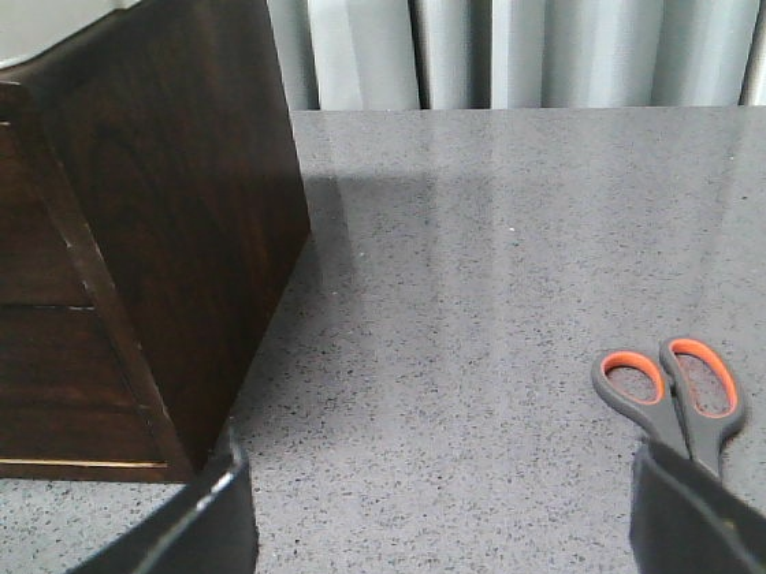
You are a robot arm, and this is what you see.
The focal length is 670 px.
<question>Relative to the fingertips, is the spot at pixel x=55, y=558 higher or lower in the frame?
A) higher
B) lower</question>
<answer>B) lower</answer>
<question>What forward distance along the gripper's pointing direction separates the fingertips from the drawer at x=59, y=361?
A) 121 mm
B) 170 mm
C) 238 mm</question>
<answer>B) 170 mm</answer>
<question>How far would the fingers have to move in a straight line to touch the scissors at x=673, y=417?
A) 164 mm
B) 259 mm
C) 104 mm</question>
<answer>B) 259 mm</answer>
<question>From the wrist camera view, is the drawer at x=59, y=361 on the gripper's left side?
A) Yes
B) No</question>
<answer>A) Yes</answer>
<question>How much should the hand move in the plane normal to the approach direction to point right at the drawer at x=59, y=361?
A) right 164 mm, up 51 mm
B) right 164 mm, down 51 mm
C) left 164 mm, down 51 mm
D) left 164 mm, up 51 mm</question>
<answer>C) left 164 mm, down 51 mm</answer>
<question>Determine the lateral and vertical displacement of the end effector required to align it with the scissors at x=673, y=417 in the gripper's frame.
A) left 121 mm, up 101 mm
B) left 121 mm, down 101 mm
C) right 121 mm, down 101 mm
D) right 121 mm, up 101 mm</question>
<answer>C) right 121 mm, down 101 mm</answer>
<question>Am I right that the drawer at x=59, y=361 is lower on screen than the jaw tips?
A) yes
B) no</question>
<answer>B) no</answer>
